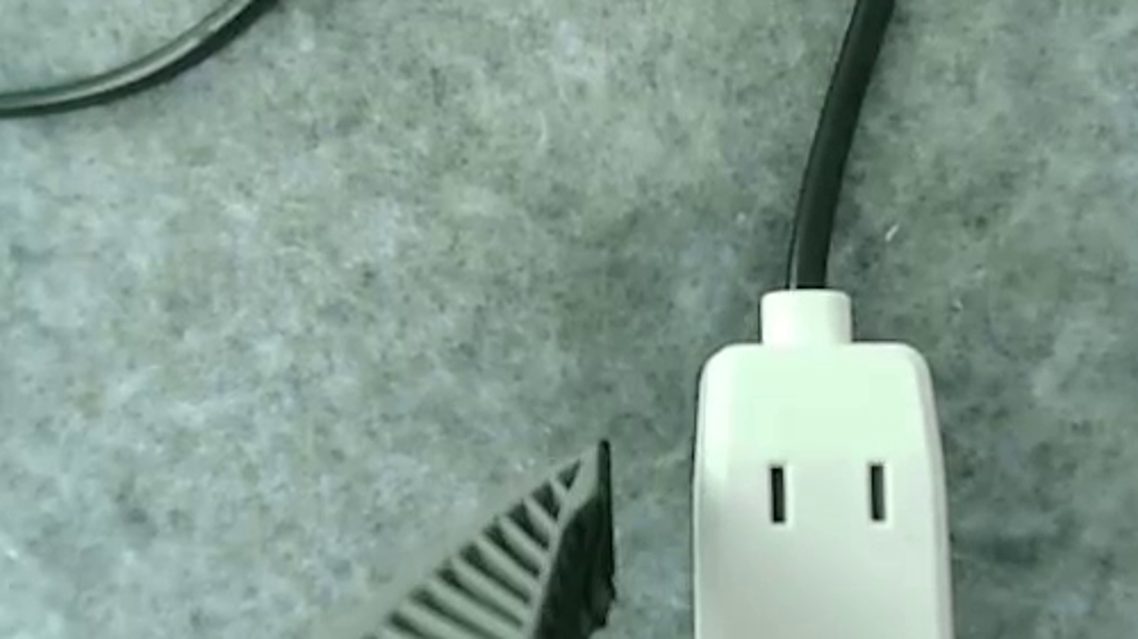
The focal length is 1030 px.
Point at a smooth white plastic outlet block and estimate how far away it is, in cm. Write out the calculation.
Position in the image: (820, 546)
Edges: (692, 530), (947, 526)
Size in pixels = √((947 - 692)² + (530 - 526)²) = 255 px
Real size ≈ 2.7 cm
Distance from the camera = focal length × real size / size in pixels = 1030 × 2.7 / 255 = 10.9 cm
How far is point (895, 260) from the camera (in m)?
0.132
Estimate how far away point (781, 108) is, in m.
0.129
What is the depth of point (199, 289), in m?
0.131
